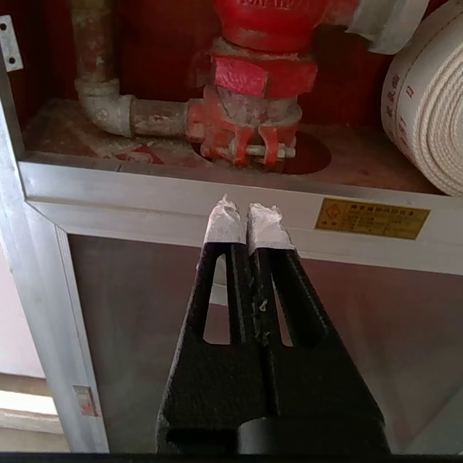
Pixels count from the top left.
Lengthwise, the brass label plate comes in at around 93 mm.
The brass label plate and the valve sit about 153 mm from each other.
